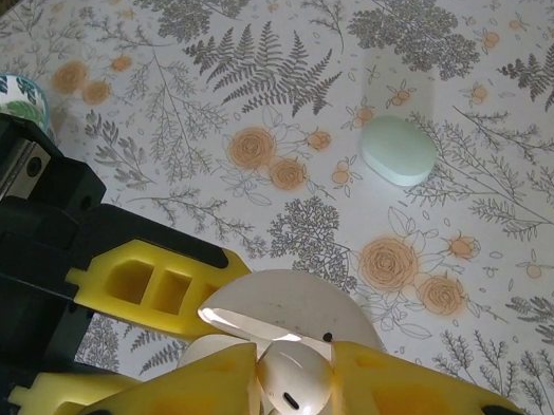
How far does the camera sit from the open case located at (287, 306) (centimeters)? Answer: 9.4 cm
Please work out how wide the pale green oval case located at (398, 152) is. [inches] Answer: 2.4 in
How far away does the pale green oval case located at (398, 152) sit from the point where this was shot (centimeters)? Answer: 30.2 cm
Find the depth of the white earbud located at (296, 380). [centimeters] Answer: 8.3 cm
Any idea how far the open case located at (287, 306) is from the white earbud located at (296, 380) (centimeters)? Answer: 1.7 cm
